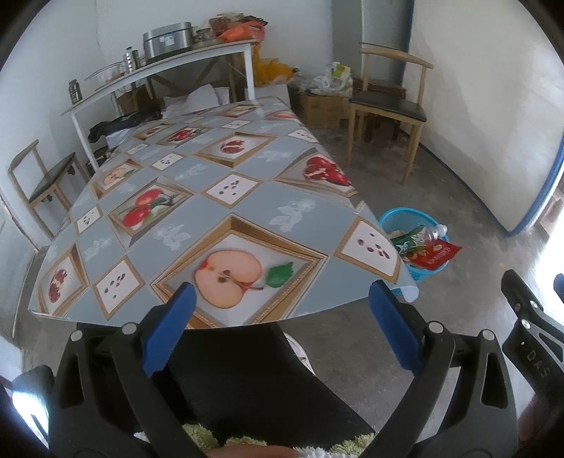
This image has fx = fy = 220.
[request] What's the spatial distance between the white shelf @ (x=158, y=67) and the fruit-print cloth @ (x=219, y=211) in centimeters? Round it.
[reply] 101 centimeters
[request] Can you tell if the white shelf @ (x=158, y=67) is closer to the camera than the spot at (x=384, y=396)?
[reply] no
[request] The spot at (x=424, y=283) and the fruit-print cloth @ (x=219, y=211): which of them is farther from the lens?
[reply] the spot at (x=424, y=283)
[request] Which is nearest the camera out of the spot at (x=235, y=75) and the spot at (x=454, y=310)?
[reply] the spot at (x=454, y=310)
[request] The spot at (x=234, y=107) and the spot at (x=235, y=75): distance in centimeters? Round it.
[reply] 120 centimeters
